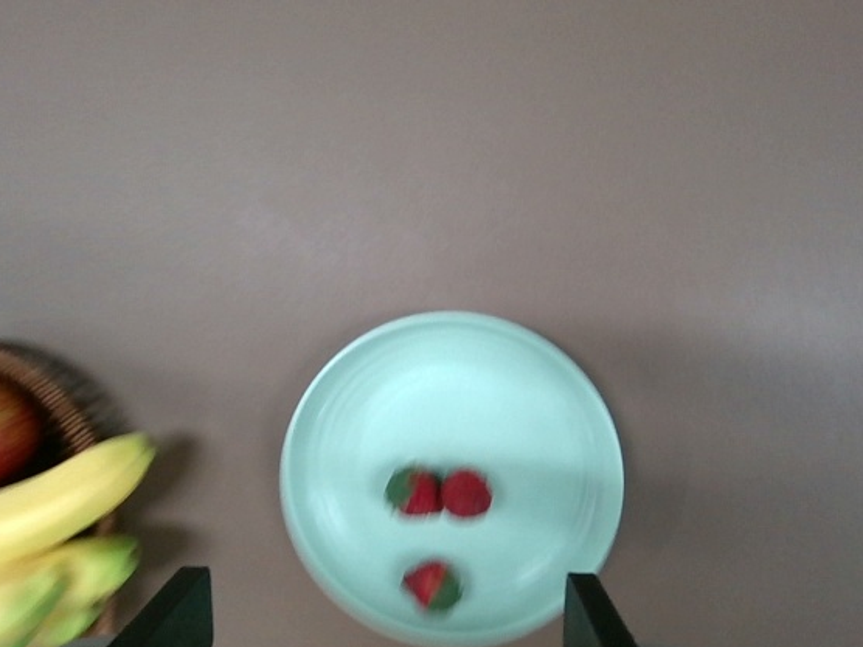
Compared with the jaws, is the brown wicker basket at (41, 376) on the left or the right? left
Ignoring left-right and up-down, how far ahead of the fingers along the approach axis is the brown wicker basket at (41, 376)? about 20.2 cm
Distance from the jaw tips to the small red strawberry at (433, 582) along the approach axis? about 19.3 cm
Would you say the end effector should go up or down, in its camera view, to point directly at the plate at (444, 391)? up
quick check: the small red strawberry at (433, 582) left or right of the tool tip right
Could you estimate how far the plate at (444, 391) is from the camera? about 36.2 cm
